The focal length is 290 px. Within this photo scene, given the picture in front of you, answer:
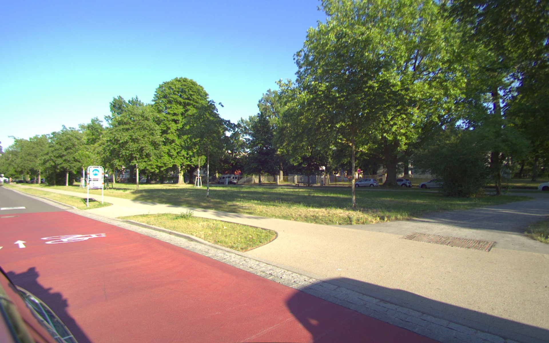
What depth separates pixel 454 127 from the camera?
19.5m

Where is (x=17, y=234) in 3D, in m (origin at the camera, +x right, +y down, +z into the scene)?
(-6.39, 1.58, 7.21)

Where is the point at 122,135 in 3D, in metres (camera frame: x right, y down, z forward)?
(-11.94, -2.72, 23.00)

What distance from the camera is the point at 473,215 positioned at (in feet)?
29.6

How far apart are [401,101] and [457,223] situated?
3.80 meters

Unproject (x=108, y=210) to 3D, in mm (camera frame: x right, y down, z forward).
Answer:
(-7832, 1895, 13812)

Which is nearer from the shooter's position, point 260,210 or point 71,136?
point 260,210

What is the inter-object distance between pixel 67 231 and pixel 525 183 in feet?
160

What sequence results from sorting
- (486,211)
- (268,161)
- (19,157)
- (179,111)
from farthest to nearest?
1. (19,157)
2. (179,111)
3. (268,161)
4. (486,211)

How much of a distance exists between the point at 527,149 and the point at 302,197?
1303 cm

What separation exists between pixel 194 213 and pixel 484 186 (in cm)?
1612

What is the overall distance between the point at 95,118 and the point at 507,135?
8730cm

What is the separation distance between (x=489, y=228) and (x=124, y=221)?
10.9m

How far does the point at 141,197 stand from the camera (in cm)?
2035

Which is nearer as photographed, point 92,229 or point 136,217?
point 92,229

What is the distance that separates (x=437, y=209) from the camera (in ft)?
33.8

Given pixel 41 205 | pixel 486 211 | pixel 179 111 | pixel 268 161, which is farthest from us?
pixel 179 111

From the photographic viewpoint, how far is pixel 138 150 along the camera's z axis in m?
24.0

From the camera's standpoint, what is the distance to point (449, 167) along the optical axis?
1705 centimetres

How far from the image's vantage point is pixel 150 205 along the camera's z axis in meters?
15.2

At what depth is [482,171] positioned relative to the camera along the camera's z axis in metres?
15.1

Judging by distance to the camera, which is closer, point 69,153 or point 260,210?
point 260,210

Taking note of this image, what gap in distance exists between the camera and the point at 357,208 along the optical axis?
1037 cm
